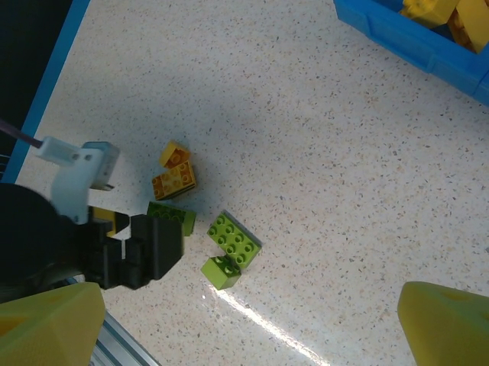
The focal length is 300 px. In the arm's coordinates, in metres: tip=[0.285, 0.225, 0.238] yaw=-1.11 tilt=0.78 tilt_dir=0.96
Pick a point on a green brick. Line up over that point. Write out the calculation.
Green brick: pixel (240, 248)
Going straight down, the gripper lands at: (348, 263)
Gap right in the picture ≈ -0.116 m
Gap up in the picture ≈ 0.016 m
Picture right, in the arm's axes = (cos(yaw), sin(yaw)) = (cos(-1.11), sin(-1.11)) = (0.445, -0.896)
Picture up, in the arm's axes = (-sin(yaw), cos(yaw)) = (0.896, 0.445)
Move = gap right × picture right + gap up × picture up = -0.116 × (0.445, -0.896) + 0.016 × (0.896, 0.445) = (-0.037, 0.111) m
New position = tip + move = (0.285, 0.225) + (-0.037, 0.111) = (0.248, 0.336) m
Distance to move = √((-0.037)² + 0.111²) = 0.117 m
Lined up already (within 0.02 m)? 0.117 ≥ 0.02, so no
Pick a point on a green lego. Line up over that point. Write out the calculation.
Green lego: pixel (157, 210)
Going straight down, the gripper lands at: (348, 263)
Gap right in the picture ≈ -0.229 m
Gap up in the picture ≈ 0.066 m
Picture right, in the arm's axes = (cos(yaw), sin(yaw)) = (cos(-1.11), sin(-1.11)) = (0.445, -0.896)
Picture up, in the arm's axes = (-sin(yaw), cos(yaw)) = (0.896, 0.445)
Move = gap right × picture right + gap up × picture up = -0.229 × (0.445, -0.896) + 0.066 × (0.896, 0.445) = (-0.043, 0.235) m
New position = tip + move = (0.285, 0.225) + (-0.043, 0.235) = (0.242, 0.460) m
Distance to move = √((-0.043)² + 0.235²) = 0.239 m
Lined up already (within 0.02 m)? 0.239 ≥ 0.02, so no
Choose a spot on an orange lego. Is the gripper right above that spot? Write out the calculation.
Orange lego: pixel (177, 181)
Going straight down, the gripper lands at: (348, 263)
Gap right in the picture ≈ -0.196 m
Gap up in the picture ≈ 0.100 m
Picture right, in the arm's axes = (cos(yaw), sin(yaw)) = (cos(-1.11), sin(-1.11)) = (0.445, -0.896)
Picture up, in the arm's axes = (-sin(yaw), cos(yaw)) = (0.896, 0.445)
Move = gap right × picture right + gap up × picture up = -0.196 × (0.445, -0.896) + 0.100 × (0.896, 0.445) = (0.002, 0.220) m
New position = tip + move = (0.285, 0.225) + (0.002, 0.220) = (0.287, 0.445) m
Distance to move = √(0.002² + 0.220²) = 0.220 m
Lined up (within 0.02 m)? 0.220 ≥ 0.02, so no
